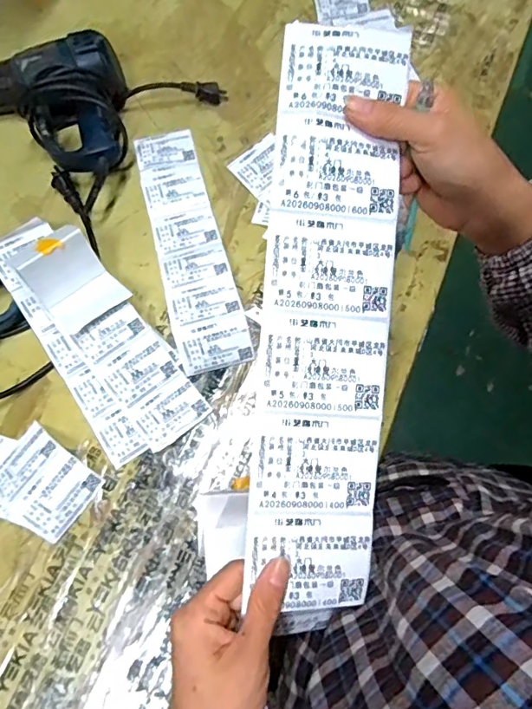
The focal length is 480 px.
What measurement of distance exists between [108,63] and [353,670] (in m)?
0.747

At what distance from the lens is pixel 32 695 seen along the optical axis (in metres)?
0.481

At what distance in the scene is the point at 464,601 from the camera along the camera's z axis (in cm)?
22.9

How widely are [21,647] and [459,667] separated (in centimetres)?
46.9

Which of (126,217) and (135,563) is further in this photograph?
(126,217)

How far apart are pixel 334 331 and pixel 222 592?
0.567 feet

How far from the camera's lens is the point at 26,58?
0.656 meters

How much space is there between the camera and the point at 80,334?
1.785ft

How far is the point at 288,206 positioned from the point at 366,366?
0.113m

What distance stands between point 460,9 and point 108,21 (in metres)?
0.569

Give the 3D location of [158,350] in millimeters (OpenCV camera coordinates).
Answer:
(-128, -5, 572)

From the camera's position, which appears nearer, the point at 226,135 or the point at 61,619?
the point at 61,619

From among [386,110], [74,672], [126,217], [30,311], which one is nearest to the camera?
[386,110]

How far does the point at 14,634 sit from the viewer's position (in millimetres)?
494

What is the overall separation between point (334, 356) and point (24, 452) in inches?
16.09

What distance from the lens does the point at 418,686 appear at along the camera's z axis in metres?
0.212

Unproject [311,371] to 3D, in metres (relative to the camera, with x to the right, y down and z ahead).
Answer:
(0.029, 0.011, 0.303)

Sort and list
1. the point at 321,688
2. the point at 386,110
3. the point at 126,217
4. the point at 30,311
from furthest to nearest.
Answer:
the point at 126,217 → the point at 30,311 → the point at 386,110 → the point at 321,688

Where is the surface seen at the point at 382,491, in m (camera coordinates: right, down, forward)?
(0.115, 0.135, 0.475)

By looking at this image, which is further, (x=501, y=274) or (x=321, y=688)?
(x=501, y=274)

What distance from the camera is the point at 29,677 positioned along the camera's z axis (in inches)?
19.06

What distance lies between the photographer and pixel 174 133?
27.42 inches

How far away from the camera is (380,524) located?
428 millimetres
